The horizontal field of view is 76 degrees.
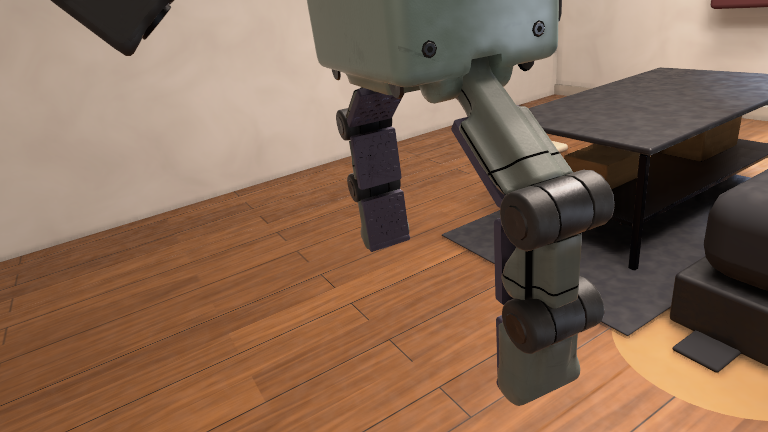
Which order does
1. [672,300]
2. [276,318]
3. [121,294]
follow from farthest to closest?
[121,294] → [276,318] → [672,300]

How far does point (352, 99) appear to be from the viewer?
8.19 inches

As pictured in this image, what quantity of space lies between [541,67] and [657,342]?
11.011 ft

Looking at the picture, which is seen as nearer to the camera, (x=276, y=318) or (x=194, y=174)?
(x=276, y=318)

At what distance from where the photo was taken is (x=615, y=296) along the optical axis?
170.2 centimetres

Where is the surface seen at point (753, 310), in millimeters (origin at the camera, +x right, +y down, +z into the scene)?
(1008, 258, 1333)

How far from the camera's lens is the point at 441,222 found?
7.944 feet

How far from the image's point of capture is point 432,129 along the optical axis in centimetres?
391.3

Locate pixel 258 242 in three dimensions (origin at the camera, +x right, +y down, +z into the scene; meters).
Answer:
(-0.636, 0.134, 2.478)

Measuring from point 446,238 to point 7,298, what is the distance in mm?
2062

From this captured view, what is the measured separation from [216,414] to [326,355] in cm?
37.6

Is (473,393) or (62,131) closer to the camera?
(473,393)

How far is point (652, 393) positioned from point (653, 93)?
1423mm

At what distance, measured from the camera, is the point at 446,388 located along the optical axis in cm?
143.5

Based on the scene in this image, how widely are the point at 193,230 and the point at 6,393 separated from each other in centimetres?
120.0

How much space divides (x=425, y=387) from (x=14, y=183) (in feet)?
8.09

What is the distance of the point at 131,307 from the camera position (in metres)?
2.07

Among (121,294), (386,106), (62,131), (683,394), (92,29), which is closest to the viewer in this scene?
(92,29)

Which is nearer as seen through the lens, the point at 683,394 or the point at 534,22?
the point at 534,22

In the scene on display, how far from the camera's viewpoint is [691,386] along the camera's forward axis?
133.0cm

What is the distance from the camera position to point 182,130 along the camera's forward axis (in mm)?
2941

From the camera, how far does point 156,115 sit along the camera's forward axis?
9.327 ft

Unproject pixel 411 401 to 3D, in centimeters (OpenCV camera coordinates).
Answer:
(7.9, 53.4, 140.7)
